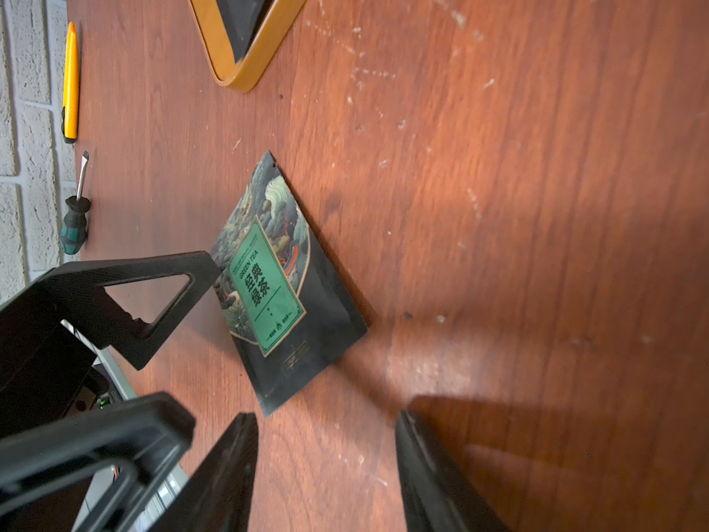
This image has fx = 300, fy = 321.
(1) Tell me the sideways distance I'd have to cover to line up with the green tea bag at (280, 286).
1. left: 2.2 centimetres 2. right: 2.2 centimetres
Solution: 1
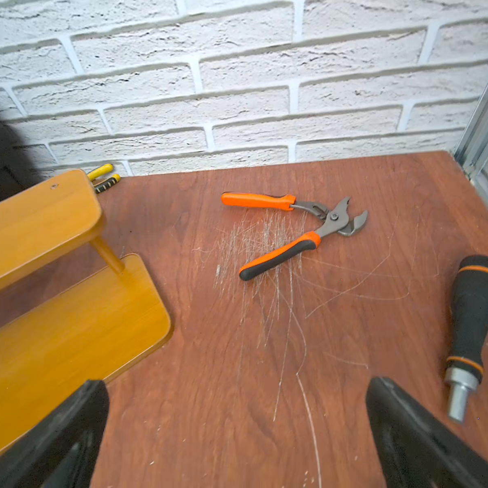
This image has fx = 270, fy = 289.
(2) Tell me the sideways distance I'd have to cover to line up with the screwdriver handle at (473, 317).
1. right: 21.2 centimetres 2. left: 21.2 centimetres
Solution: 1
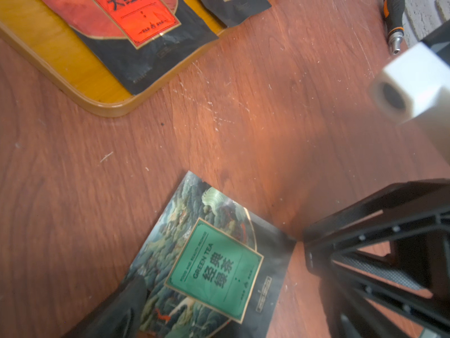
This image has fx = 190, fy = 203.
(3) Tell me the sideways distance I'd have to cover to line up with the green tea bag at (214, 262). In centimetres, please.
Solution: left: 1.3 centimetres
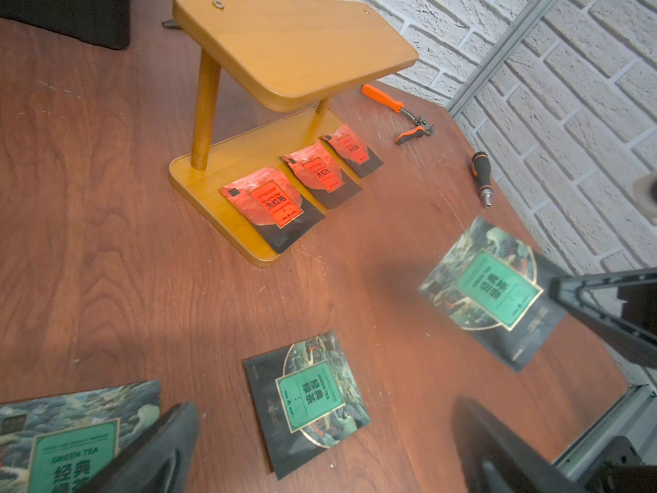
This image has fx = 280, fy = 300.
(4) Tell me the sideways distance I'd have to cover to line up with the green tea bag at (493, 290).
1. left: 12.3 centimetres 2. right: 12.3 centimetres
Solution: 2
